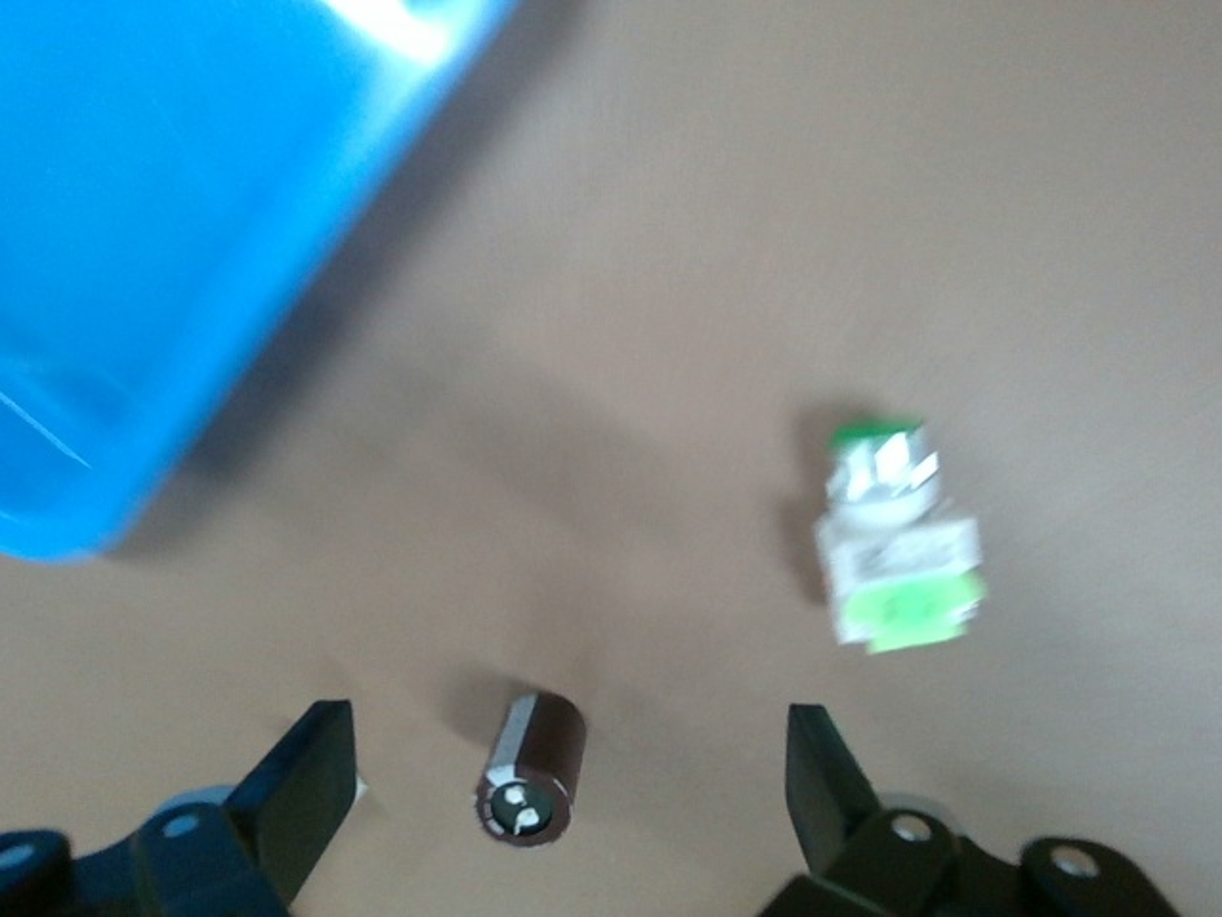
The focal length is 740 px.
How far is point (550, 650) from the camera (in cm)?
25.3
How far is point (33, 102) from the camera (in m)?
0.23
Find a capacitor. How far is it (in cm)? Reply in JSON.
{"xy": [531, 767], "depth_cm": 21.7}
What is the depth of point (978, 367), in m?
0.22
